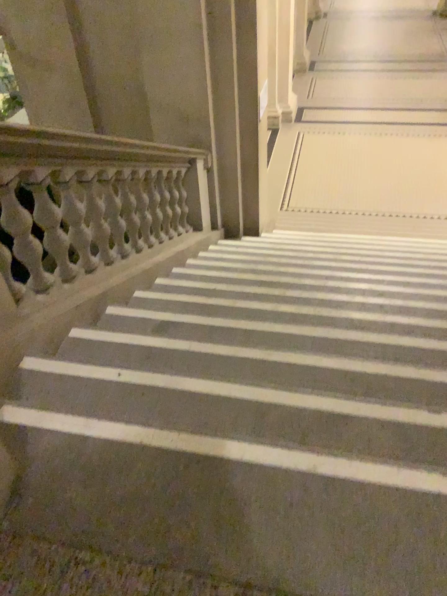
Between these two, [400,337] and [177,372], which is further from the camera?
[400,337]

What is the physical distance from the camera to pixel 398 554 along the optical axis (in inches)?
43.3

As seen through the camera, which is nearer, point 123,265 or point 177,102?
point 123,265

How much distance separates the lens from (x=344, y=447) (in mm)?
1388

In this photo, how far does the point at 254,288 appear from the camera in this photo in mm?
3051

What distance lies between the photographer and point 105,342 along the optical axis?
6.84 ft

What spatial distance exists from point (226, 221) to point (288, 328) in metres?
2.69

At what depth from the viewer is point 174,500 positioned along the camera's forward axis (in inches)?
48.3

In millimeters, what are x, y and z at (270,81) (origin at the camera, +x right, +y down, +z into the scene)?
(459, -2027, 4762)

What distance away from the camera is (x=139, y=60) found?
402 cm

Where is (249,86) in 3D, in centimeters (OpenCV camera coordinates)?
(23, -181, 434)

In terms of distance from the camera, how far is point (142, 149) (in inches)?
112

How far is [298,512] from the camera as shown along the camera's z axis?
3.88 ft

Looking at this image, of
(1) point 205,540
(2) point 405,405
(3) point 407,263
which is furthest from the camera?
(3) point 407,263

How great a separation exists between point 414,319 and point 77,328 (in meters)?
1.67

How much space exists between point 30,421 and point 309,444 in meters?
0.76

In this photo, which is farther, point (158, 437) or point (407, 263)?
point (407, 263)

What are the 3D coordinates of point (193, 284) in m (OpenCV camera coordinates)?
(-0.18, -0.05, 3.12)

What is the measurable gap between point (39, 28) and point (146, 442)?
387 centimetres

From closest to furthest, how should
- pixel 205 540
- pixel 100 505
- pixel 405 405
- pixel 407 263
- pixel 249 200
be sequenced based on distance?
pixel 205 540
pixel 100 505
pixel 405 405
pixel 407 263
pixel 249 200

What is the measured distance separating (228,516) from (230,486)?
0.25 ft

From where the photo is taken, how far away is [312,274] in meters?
3.45

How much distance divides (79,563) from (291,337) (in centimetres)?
135
